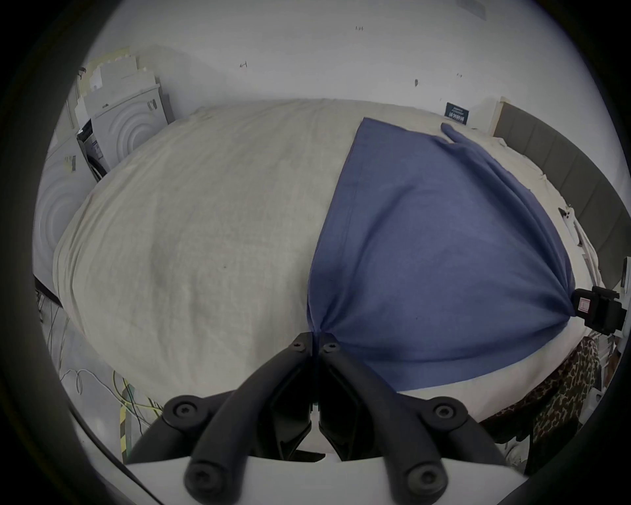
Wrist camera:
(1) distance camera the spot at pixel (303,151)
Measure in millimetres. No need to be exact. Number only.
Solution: 263
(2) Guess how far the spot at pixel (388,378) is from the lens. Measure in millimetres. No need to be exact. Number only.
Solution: 96
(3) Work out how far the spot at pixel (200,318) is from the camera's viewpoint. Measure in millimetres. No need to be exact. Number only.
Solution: 118
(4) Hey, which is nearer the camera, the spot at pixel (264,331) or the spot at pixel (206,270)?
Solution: spot at pixel (264,331)
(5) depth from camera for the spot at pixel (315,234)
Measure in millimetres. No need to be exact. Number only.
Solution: 163
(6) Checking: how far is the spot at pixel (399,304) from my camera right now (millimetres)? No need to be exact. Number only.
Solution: 126
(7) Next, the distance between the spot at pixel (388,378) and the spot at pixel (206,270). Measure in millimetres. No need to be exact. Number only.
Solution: 161
